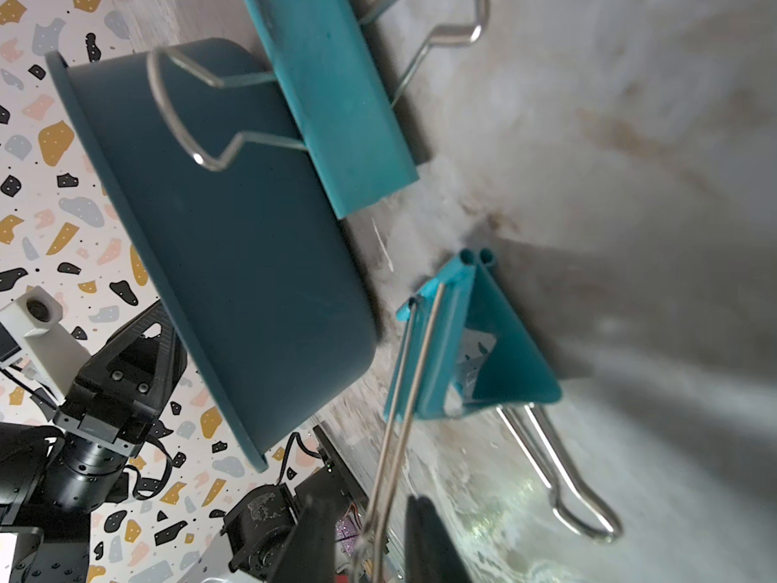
**Camera view: the teal clip @ <486, 345> left or right of the gripper?**
Hmm, right.

**As viewed from the wrist camera, by how much is the teal clip @ <486, 345> above or below the gripper's line? Report lengths in cm. Roughly is fine.**
It's 3 centimetres up.

**Looking at this photo, what's the depth of the teal clip @ <486, 345>? Report lengths in cm. Roughly is fine.**
It's roughly 9 centimetres from the lens.

